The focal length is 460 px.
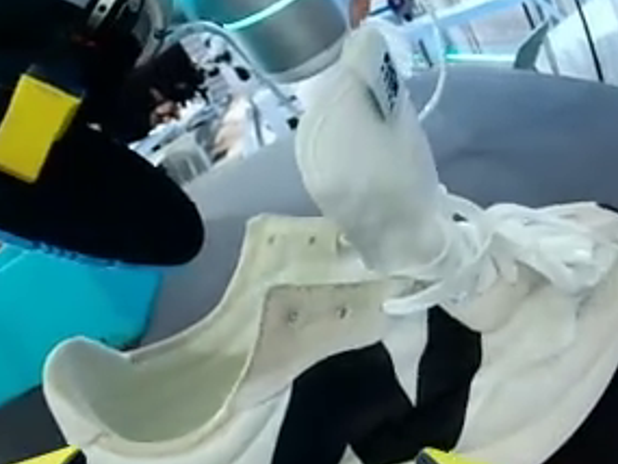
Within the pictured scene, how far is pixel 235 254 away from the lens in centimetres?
52.6

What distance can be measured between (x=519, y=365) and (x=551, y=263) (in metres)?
0.042

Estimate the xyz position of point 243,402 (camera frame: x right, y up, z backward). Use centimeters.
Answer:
(-2.1, -5.6, -14.3)

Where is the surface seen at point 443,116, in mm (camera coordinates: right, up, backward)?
(199, 172, -642)

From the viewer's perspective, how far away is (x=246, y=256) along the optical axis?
20.1cm

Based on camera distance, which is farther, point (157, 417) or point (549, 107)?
point (549, 107)

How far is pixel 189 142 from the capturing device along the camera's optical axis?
2614 millimetres

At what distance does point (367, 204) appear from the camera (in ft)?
0.470

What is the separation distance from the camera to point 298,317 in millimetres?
147

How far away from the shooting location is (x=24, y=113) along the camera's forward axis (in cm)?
14.0

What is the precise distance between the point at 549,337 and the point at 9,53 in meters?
0.292

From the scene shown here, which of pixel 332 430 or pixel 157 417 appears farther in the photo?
pixel 157 417

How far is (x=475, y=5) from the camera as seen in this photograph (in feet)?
6.261

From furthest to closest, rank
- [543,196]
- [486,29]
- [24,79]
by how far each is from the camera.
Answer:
[486,29], [543,196], [24,79]

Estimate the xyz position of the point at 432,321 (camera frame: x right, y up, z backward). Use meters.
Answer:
(0.046, -0.032, -0.163)

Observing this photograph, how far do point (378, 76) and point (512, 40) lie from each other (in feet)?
14.567

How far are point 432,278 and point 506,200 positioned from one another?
0.803 ft

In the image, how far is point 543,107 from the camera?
1.666 feet

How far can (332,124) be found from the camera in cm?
12.8

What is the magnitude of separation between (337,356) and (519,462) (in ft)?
0.299

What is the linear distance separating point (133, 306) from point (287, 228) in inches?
12.52

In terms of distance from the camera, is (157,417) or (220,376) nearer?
(157,417)

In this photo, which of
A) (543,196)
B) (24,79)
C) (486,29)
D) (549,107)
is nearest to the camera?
(24,79)
